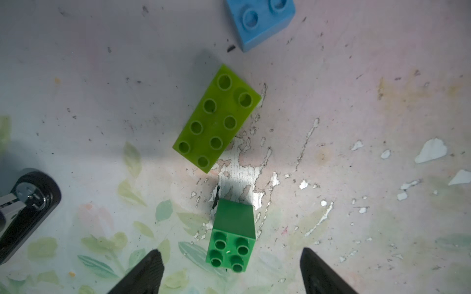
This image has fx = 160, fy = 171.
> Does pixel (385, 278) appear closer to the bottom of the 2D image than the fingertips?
yes
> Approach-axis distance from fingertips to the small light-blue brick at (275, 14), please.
2.0 inches
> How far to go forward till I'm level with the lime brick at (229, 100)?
1.9 inches
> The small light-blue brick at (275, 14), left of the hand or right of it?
right
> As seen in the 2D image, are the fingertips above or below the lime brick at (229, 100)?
below
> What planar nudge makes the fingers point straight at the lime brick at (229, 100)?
left: 0.0 inches and up: 2.8 inches
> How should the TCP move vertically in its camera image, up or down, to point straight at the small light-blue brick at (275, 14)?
up
